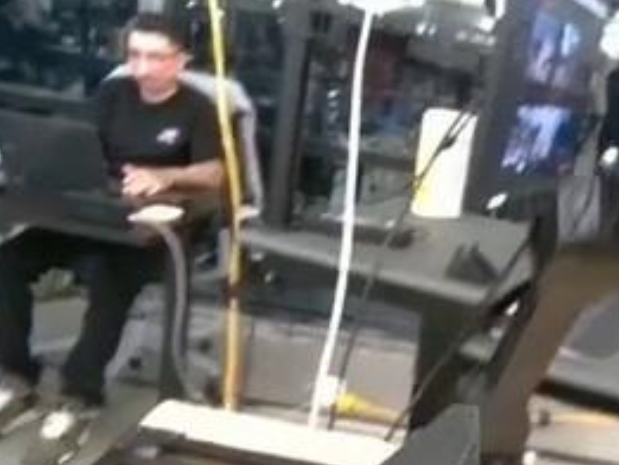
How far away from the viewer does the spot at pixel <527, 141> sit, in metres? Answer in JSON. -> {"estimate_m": 1.23}
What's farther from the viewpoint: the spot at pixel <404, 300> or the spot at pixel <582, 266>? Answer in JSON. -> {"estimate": "spot at pixel <404, 300>"}
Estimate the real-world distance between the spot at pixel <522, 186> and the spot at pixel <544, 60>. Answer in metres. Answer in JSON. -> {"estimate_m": 0.21}
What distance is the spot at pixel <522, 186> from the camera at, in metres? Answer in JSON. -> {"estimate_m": 1.27}
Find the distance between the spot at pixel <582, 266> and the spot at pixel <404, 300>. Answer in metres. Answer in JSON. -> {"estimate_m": 0.68}
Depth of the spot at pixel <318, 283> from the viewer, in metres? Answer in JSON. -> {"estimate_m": 1.29}
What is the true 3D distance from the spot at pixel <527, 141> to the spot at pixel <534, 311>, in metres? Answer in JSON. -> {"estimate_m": 0.70}
